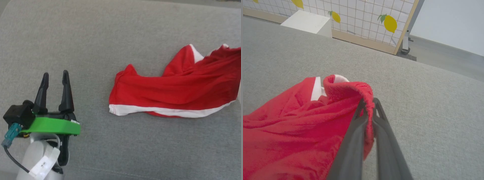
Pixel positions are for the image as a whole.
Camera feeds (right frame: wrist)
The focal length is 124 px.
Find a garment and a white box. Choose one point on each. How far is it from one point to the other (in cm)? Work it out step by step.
Garment: pixel (279, 135), depth ≈ 14.7 cm
White box: pixel (307, 22), depth ≈ 70.8 cm
Gap in the image plane ≈ 50.0 cm
Depth gap = 70.8 − 14.7 = 56.1 cm
Total distance = √(gap in the image plane² + depth gap²) = √(50.0² + 56.1²) = 75.1 cm
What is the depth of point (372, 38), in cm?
80.1
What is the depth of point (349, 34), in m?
0.825
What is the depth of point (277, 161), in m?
0.142
